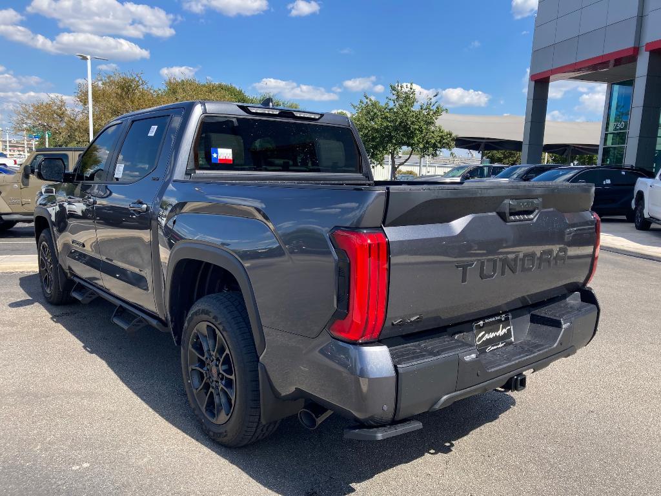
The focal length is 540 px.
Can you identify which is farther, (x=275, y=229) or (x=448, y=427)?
(x=448, y=427)

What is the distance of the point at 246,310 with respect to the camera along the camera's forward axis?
279cm

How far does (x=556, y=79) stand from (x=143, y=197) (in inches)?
944

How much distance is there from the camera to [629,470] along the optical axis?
2.84 m

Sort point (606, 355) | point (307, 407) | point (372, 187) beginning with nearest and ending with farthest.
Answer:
point (372, 187) < point (307, 407) < point (606, 355)

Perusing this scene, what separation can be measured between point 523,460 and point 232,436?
5.18 ft

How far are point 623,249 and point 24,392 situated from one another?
10.1 meters

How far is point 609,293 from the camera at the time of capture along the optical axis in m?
6.75

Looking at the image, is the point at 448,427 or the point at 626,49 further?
the point at 626,49

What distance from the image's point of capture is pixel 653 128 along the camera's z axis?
18.1 m

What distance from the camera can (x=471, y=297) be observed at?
8.19ft

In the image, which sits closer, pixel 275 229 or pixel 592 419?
pixel 275 229

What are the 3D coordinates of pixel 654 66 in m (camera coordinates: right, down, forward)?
(10.64, -5.95, 17.69)

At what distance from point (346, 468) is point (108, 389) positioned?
75.0 inches

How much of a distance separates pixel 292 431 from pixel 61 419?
143 cm

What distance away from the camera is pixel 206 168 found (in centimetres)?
367

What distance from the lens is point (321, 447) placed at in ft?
9.93

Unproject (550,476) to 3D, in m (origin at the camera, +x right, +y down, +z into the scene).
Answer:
(1.14, 1.18, 2.78)

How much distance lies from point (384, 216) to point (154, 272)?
193cm

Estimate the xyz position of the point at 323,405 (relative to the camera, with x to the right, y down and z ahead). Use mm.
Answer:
(-32, 685, 2346)

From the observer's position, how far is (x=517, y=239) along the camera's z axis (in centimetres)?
263

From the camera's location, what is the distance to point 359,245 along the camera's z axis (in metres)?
2.12

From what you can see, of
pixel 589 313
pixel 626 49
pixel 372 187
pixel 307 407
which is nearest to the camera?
pixel 372 187
